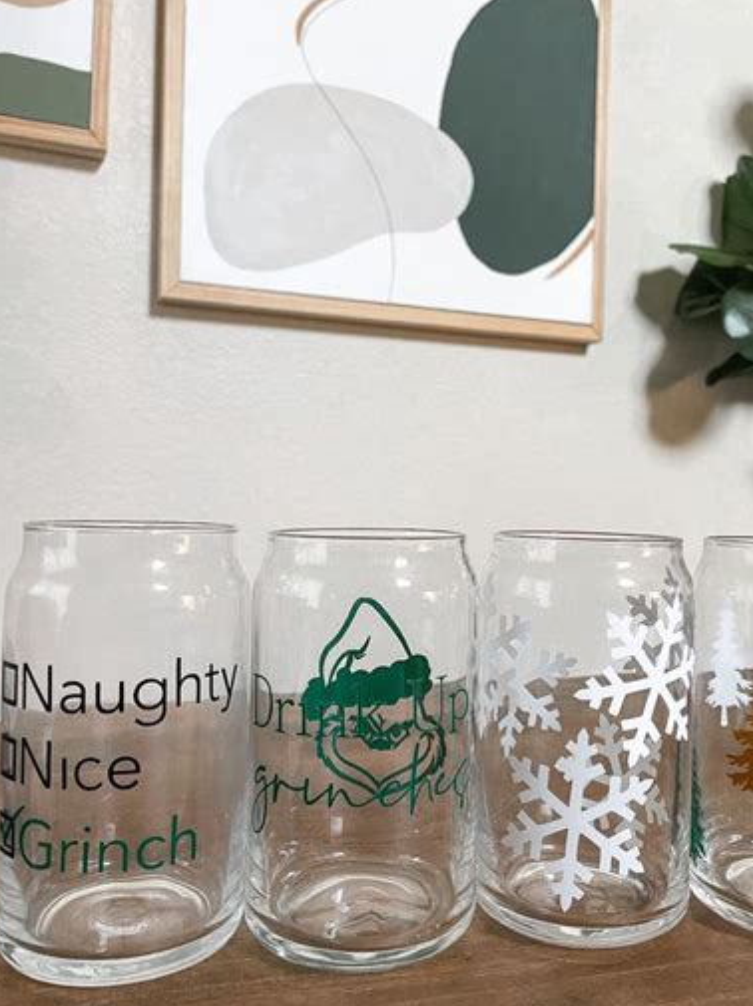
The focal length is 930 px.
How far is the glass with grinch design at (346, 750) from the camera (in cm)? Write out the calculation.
Edge pixels: (363, 529), (360, 972)
True size ≈ 19.3 cm
Size in pixels = sqrt((363 - 360)^2 + (972 - 529)^2) = 443 px
Distance from the camera = focal length * true size / size in pixels = 930 * 19.3 / 443 = 40.5 cm
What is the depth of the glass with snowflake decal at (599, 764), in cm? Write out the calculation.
Edge pixels: (588, 531), (578, 947)
True size ≈ 19.3 cm
Size in pixels = sqrt((588 - 578)^2 + (947 - 531)^2) = 416 px
Distance from the camera = focal length * true size / size in pixels = 930 * 19.3 / 416 = 43.1 cm
